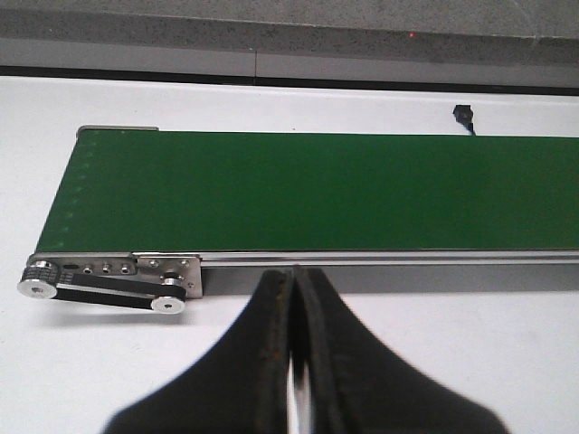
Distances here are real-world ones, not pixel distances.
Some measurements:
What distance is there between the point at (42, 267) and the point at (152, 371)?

About 11.9 cm.

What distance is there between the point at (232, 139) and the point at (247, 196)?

About 7.8 cm.

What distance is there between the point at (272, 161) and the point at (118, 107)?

About 26.3 cm.

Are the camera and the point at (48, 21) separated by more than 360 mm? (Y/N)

Y.

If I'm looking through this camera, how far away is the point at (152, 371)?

About 36.2 cm.

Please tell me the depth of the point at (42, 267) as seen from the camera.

About 33.7 cm.

